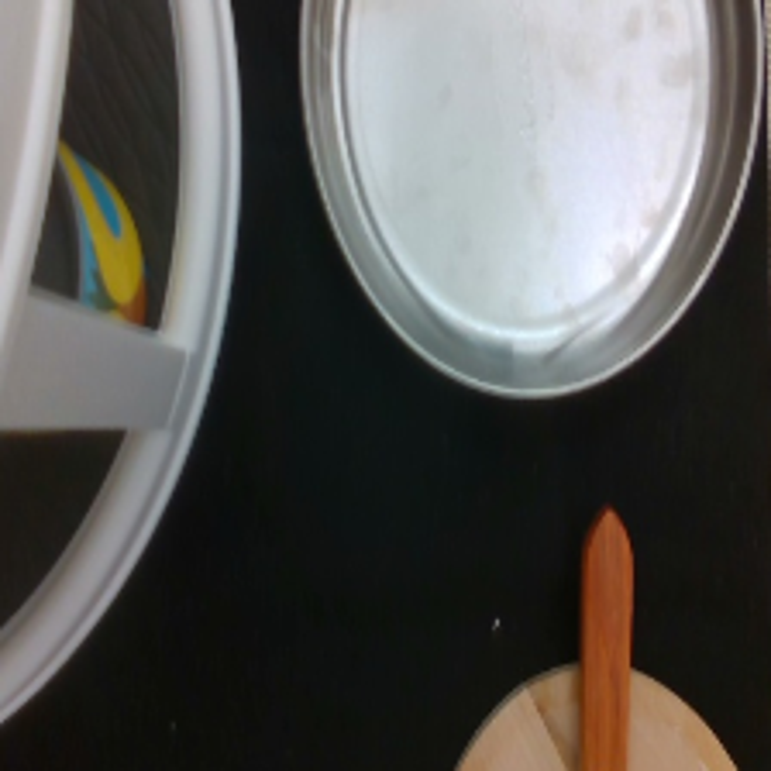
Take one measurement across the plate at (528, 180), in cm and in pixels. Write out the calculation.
Physical size ≈ 15.0 cm
Edge pixels: (325, 199), (738, 199)
Apparent size = 738 - 325 = 413 px
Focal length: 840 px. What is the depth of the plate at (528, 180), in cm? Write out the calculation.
Distance = focal length * physical size / apparent size = 840 * 15.0 / 413 = 30.5 cm
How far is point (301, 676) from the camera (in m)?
0.312
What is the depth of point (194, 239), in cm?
28.7
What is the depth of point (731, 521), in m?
0.315
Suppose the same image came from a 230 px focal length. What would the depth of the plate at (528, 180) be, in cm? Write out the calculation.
Distance = focal length * physical size / apparent size = 230 * 15.0 / 413 = 8.4 cm
